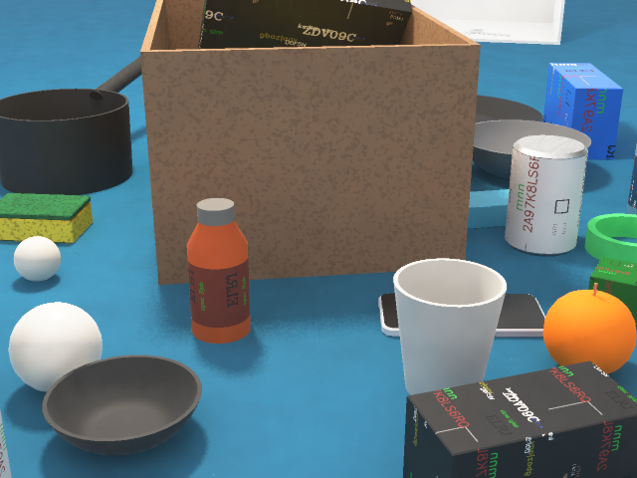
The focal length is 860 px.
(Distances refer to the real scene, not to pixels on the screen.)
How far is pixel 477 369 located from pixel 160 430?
0.228 m

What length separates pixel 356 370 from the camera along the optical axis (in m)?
0.678

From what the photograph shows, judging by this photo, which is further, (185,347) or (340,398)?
(185,347)

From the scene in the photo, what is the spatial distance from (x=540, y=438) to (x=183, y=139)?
42.7cm

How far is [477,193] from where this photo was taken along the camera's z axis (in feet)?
3.226

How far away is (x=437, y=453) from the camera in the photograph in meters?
0.489

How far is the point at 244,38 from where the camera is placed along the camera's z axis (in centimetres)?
101.1

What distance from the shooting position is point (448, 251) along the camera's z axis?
2.784 feet

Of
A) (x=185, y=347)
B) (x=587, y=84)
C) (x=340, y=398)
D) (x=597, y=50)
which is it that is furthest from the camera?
(x=597, y=50)

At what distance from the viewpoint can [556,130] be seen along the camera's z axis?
1.171 meters

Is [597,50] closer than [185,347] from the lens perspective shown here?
No

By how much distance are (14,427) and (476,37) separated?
1.693 metres

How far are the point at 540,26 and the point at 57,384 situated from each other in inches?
75.10

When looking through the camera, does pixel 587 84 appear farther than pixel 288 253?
Yes

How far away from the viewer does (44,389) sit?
2.067 feet

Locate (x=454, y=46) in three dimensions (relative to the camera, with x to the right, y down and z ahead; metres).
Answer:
(0.121, -0.172, 0.771)

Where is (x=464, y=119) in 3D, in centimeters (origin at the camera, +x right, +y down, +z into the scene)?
(13.5, -11.0, 79.8)

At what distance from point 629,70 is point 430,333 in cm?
134.0

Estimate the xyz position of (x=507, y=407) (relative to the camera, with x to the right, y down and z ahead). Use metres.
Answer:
(0.112, 0.100, 0.511)

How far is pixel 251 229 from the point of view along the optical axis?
2.666 ft

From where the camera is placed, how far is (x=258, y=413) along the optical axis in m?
0.624

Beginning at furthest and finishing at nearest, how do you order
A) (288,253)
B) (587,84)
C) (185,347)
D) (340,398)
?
(587,84) > (288,253) > (185,347) > (340,398)

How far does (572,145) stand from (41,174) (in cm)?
61.2
